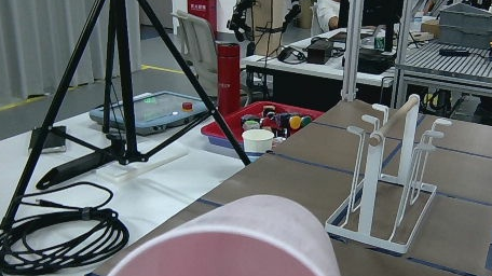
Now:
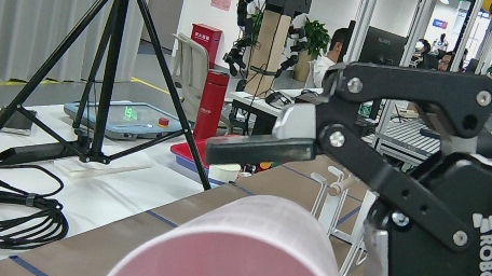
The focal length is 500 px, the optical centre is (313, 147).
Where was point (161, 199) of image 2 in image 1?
[207, 184]
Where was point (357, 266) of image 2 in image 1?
[411, 206]
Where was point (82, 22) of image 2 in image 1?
[86, 29]
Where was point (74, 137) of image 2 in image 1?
[108, 142]
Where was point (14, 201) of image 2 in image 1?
[71, 218]
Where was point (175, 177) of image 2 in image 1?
[214, 158]
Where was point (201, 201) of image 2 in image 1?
[245, 177]
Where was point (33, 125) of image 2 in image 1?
[67, 141]
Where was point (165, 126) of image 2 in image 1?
[190, 110]
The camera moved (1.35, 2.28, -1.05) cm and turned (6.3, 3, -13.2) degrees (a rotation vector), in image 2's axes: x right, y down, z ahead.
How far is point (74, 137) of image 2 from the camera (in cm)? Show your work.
In image 1: (108, 142)
Lens distortion: small
Corrected for the turn = (108, 142) rotated by (-6.3, -3, 13.2) degrees = (77, 146)
Disparity in y = 146 - 137 = 9 px, too small to triangulate
Depth ≈ 125.8 cm
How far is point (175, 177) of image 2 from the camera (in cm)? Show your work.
In image 1: (214, 158)
Lens distortion: small
Corrected for the turn = (214, 158) rotated by (-6.3, -3, 13.2) degrees = (180, 187)
Disparity in y = 187 - 177 = 10 px
Pixels from centre = 187 - 147 = 40 px
Depth = (focal length · move down - pixels from centre · move ahead) / disparity = (500 · 2.28 - 40 · (-1.05)) / 10 = (1140 - (-42)) / 10 = 1182 / 10 = 118.2 cm
